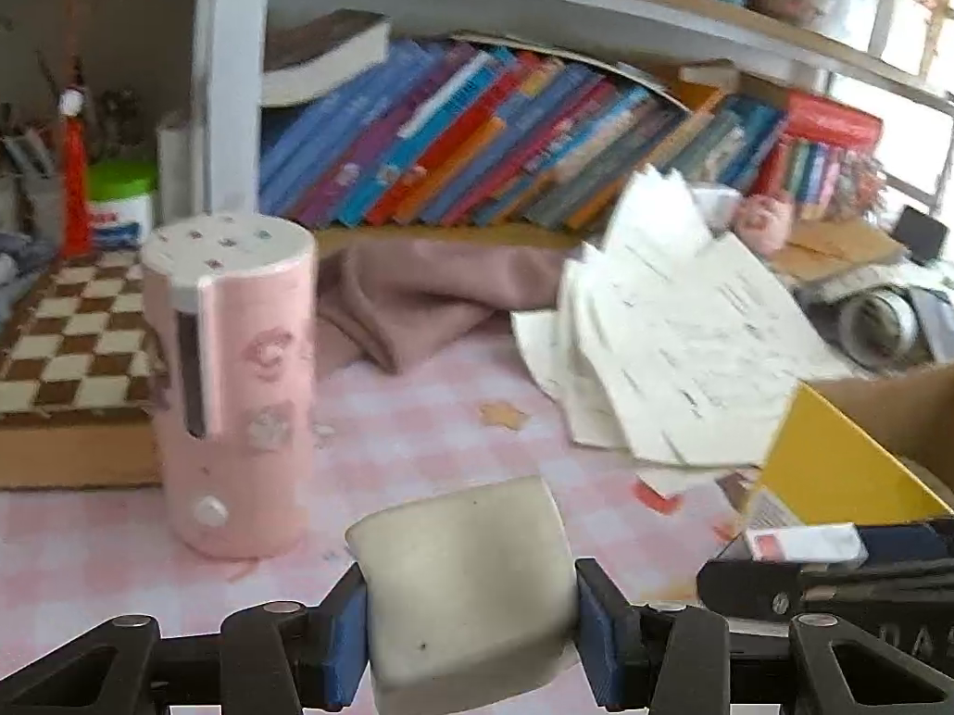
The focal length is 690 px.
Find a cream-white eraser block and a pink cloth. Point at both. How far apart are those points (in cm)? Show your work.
Cream-white eraser block: at (469, 574), depth ~ 13.5 cm
Pink cloth: at (392, 299), depth ~ 55.8 cm
Offset in the image plane ~ 14.1 cm
Depth offset = 55.8 - 13.5 = 42.3 cm
Total distance = sqrt(offset in the image plane**2 + depth offset**2) = sqrt(14.1**2 + 42.3**2) = 44.6 cm
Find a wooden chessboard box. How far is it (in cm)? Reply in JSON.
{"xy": [52, 411], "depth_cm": 35.1}
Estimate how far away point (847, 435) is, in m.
0.332
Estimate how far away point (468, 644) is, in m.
0.126
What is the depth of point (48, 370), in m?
0.384
